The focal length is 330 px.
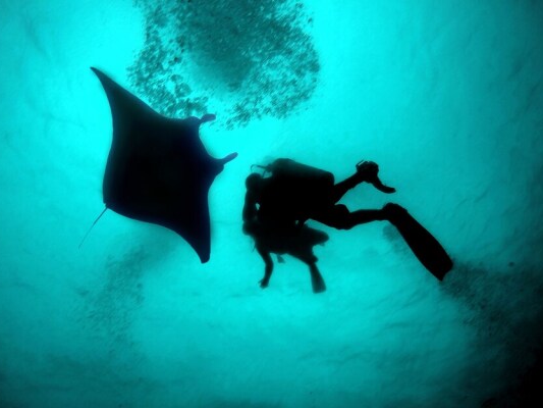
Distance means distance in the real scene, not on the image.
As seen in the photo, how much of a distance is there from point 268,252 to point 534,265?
406 inches

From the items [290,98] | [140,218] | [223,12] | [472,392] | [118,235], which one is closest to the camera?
[140,218]

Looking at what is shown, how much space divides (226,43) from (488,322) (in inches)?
500

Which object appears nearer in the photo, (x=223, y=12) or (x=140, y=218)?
(x=140, y=218)

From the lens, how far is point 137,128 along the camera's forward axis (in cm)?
452

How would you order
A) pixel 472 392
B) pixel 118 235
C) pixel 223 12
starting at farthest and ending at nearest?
pixel 472 392, pixel 118 235, pixel 223 12

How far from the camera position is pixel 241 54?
803 centimetres

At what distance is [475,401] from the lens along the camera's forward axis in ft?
43.3

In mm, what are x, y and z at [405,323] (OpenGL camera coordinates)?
(4602, -4111, -11455)

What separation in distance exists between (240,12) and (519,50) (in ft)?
22.9

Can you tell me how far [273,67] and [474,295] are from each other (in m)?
9.91

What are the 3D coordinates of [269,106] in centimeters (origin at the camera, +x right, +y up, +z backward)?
(-7, 261, -884)

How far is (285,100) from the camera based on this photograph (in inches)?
347

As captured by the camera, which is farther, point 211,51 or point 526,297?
point 526,297

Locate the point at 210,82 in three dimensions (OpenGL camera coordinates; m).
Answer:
(-1.58, 3.13, -8.40)

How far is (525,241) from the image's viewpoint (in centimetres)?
1065

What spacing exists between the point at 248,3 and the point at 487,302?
11965mm

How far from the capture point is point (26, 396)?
1226 cm

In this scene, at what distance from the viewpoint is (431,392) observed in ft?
42.0

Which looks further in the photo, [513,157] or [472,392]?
[472,392]

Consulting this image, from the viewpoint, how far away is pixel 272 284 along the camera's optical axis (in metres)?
10.8

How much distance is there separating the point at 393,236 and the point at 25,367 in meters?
13.7

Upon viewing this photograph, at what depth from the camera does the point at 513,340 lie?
12509mm
